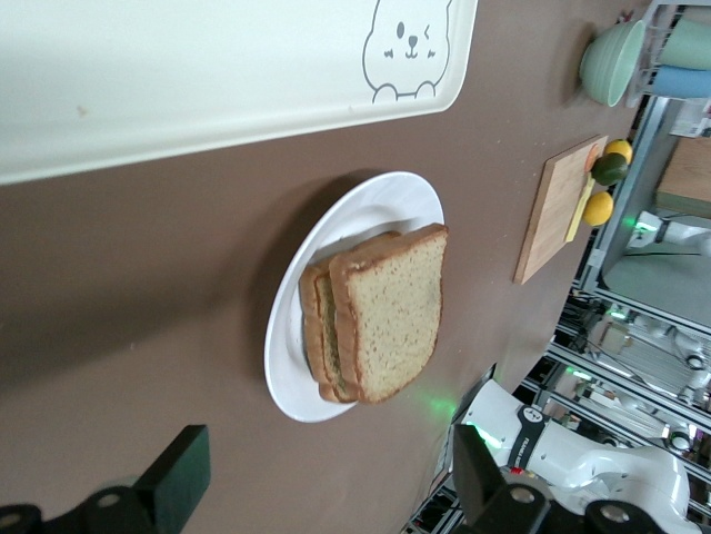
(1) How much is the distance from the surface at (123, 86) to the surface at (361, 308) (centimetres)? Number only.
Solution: 19.9
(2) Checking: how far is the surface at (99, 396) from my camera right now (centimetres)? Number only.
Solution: 23.9
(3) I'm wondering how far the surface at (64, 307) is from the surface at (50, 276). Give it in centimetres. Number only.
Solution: 1.8
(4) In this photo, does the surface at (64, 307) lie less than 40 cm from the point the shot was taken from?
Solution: Yes.
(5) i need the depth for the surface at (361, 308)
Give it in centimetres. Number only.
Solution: 31.8
